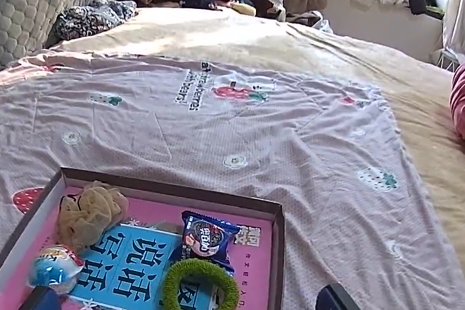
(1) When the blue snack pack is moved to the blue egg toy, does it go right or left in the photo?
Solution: Left.
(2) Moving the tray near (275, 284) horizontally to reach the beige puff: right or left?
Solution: Left.
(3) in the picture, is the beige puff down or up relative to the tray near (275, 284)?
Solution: Up.
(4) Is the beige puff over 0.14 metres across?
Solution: No.
